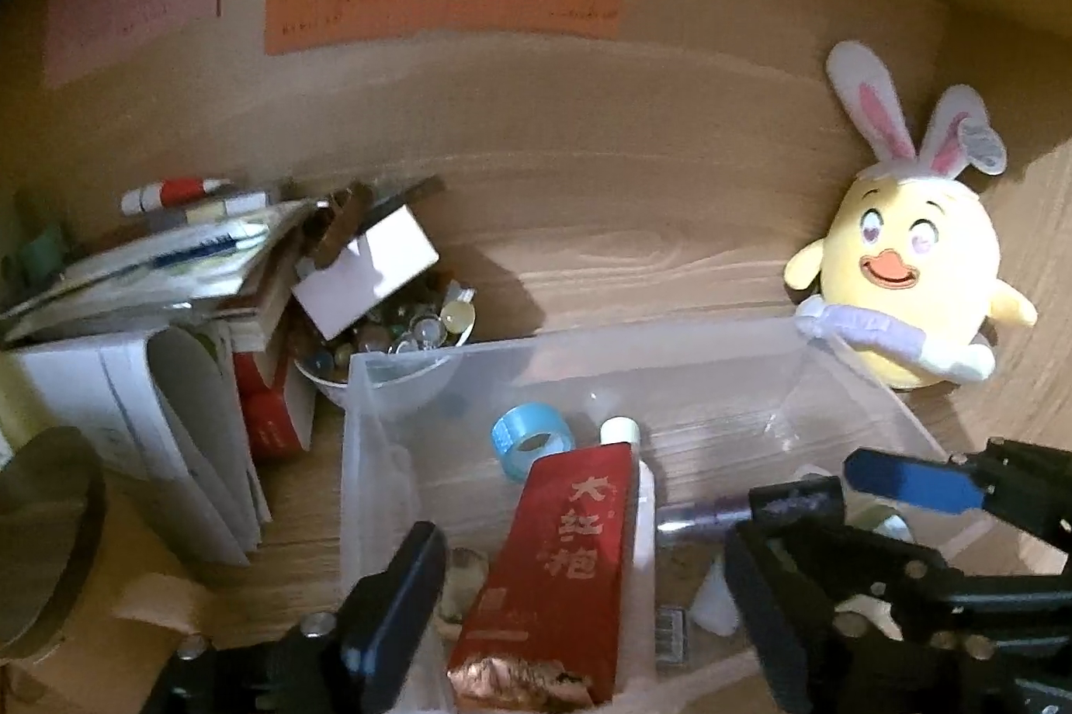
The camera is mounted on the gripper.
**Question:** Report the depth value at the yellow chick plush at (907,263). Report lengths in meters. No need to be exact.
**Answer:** around 0.27 m

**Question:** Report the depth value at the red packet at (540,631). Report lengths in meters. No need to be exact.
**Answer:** around 0.15 m

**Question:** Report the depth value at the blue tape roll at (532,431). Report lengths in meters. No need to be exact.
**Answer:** around 0.23 m

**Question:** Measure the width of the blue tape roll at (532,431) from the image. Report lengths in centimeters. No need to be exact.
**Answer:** around 4 cm

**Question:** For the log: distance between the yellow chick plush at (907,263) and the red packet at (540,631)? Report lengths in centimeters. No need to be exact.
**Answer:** around 32 cm

